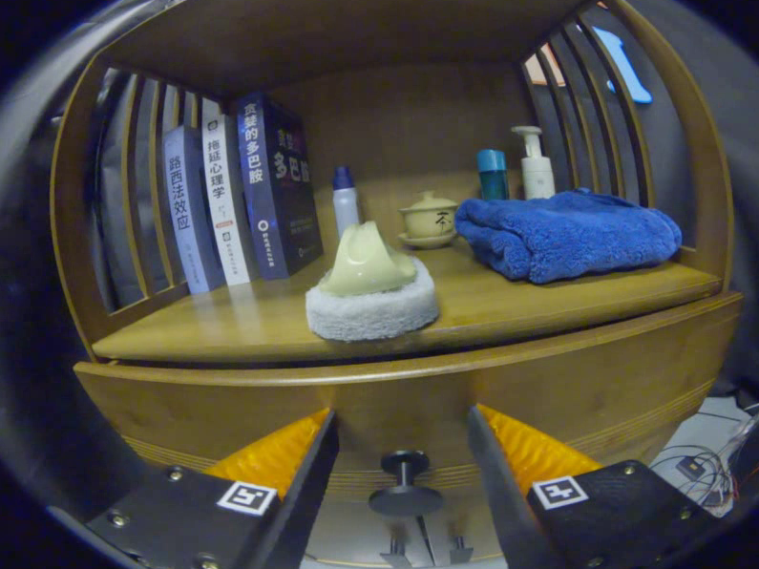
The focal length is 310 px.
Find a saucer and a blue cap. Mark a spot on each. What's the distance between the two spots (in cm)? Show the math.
Saucer: pixel (441, 239), depth ≈ 37.8 cm
Blue cap: pixel (493, 162), depth ≈ 36.3 cm
Difference in the image plane ≈ 13.8 cm
Depth difference = 37.8 − 36.3 = 1.5 cm
Distance = √(difference in the image plane² + depth difference²) = √(13.8² + 1.5²) = 13.9 cm
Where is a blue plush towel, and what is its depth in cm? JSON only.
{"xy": [547, 239], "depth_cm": 18.4}
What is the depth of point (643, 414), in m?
0.150
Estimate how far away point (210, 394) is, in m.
0.138
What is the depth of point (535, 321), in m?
0.156
